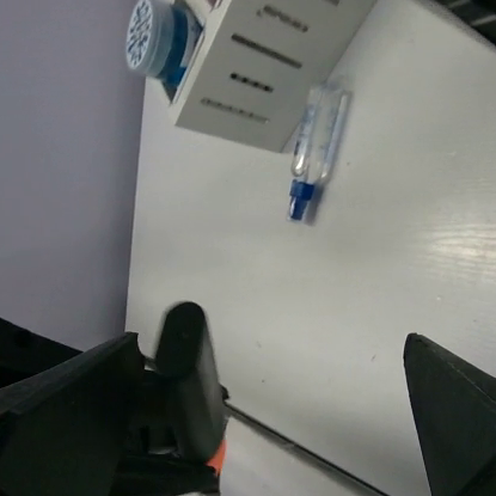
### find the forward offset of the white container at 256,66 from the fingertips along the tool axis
About 33.6 centimeters along the axis.

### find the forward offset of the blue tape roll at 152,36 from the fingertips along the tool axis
About 32.3 centimeters along the axis.

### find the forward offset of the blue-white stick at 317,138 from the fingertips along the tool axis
About 30.5 centimeters along the axis.

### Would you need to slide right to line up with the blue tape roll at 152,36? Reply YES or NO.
NO

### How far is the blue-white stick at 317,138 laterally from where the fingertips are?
It's 2.9 centimeters to the right.

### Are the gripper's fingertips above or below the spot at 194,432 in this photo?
The gripper's fingertips appear above the spot at 194,432 in the photo.

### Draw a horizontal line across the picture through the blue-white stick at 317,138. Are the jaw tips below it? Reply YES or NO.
YES.

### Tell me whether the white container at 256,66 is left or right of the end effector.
For the white container at 256,66, it's left.

